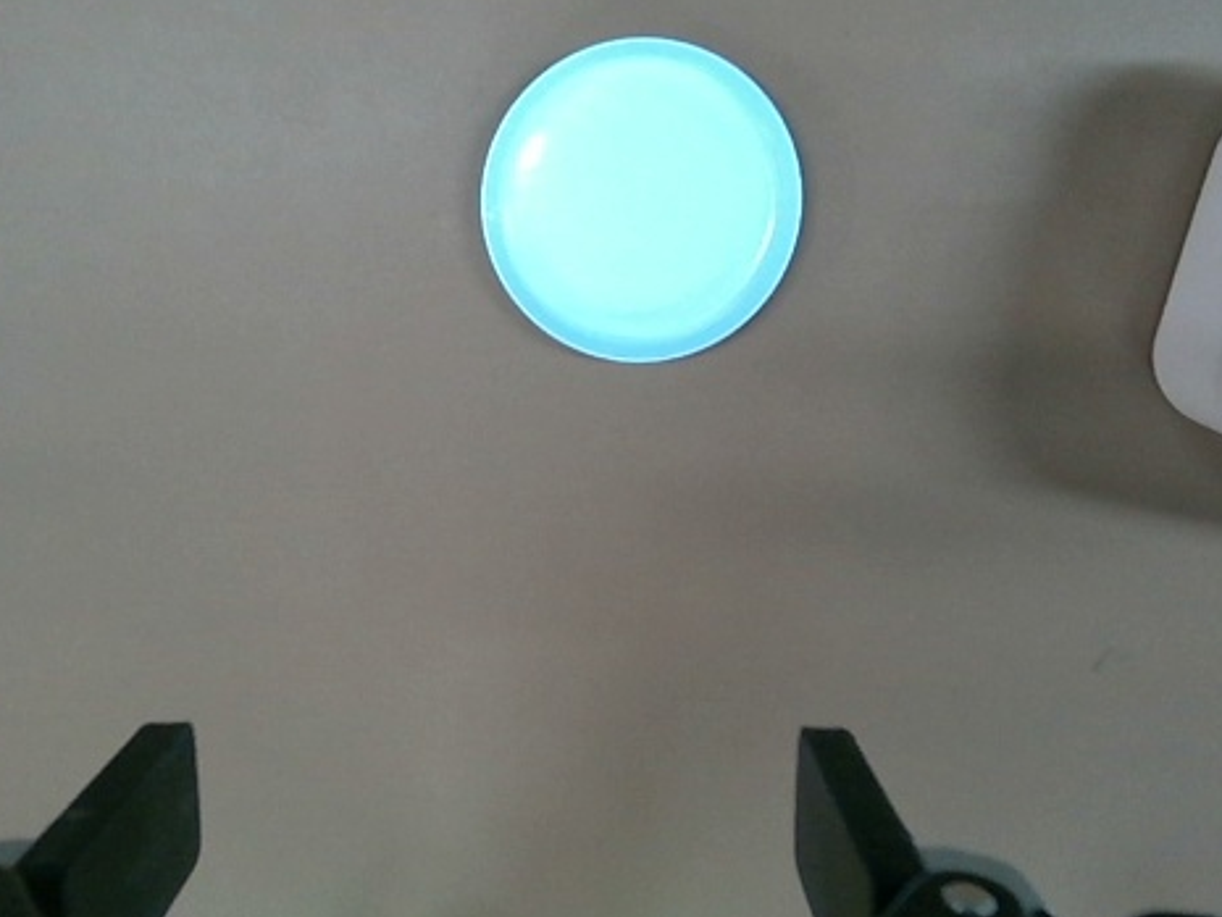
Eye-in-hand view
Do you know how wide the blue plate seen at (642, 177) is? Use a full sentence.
From the image, the width of the blue plate seen at (642, 177) is estimated at 18.6 centimeters.
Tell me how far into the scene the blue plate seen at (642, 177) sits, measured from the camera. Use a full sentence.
The estimated depth of the blue plate seen at (642, 177) from the camera is 60.1 centimeters.
